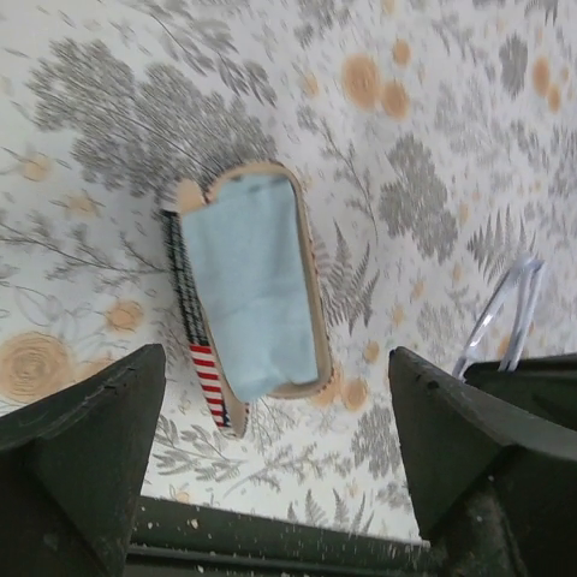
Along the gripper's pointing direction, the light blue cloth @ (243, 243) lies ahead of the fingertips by 136 millimeters.
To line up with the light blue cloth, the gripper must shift left.
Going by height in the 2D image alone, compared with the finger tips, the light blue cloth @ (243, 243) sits higher.
